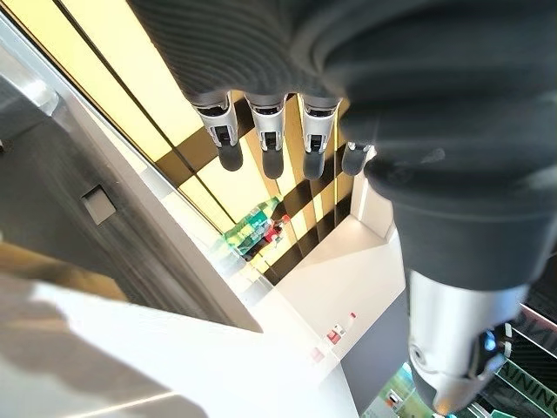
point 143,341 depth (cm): 12.4
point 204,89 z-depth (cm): 8.7
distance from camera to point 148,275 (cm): 25.1
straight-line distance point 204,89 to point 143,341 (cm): 11.1
